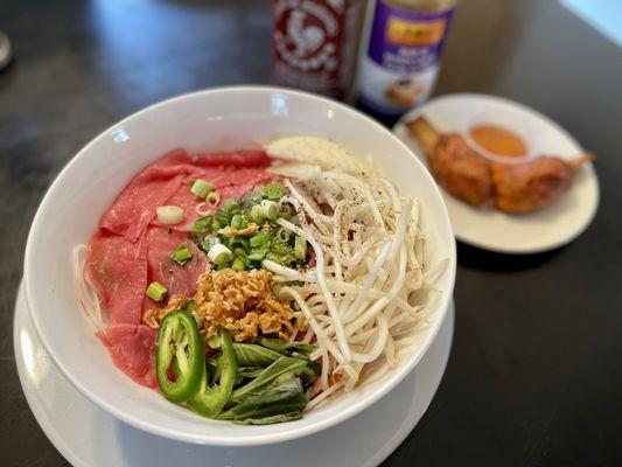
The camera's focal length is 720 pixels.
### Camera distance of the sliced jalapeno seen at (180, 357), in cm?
Depth: 32.7 centimeters.

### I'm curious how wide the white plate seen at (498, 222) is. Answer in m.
Roughly 0.132 meters.

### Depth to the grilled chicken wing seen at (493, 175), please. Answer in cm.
It's about 49.0 centimeters away.

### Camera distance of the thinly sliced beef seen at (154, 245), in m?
It's about 0.367 meters away.

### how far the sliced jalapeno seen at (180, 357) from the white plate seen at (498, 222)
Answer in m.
Around 0.246 meters.

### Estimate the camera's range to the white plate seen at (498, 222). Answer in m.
It's about 0.478 meters away.

